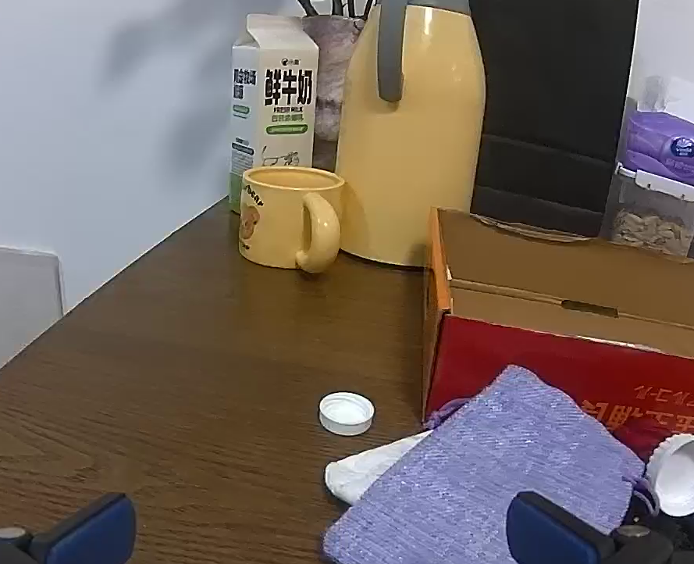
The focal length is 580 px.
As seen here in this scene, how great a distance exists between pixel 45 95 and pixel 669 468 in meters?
0.96

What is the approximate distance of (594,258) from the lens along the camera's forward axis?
0.50 m

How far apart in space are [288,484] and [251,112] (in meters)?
0.44

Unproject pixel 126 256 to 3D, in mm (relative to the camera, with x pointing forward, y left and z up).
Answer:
(907, 360, 47)

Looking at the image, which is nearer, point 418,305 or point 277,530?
point 277,530

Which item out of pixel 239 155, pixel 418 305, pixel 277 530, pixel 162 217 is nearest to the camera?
pixel 277 530

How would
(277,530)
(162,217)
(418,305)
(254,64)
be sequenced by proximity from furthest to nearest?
1. (162,217)
2. (254,64)
3. (418,305)
4. (277,530)

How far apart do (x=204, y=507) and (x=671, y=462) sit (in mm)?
225

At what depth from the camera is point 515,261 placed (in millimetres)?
510

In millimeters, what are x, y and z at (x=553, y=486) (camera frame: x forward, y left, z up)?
(232, -92, -87)

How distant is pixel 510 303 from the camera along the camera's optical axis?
1.647 ft

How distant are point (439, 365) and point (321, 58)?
1.437 feet

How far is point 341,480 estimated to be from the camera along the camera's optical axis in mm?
257

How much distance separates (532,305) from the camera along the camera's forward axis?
1.664 ft

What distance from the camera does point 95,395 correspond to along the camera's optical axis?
320mm

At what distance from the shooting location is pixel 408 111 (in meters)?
0.51

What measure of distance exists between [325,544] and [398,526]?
3.0 centimetres

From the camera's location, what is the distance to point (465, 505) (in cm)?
22.4

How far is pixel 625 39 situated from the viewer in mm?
561

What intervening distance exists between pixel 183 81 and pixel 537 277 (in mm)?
570

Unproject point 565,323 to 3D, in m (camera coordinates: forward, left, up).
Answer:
(0.483, -0.191, -0.032)

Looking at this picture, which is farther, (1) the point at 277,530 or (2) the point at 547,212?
(2) the point at 547,212

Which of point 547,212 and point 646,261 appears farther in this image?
point 547,212
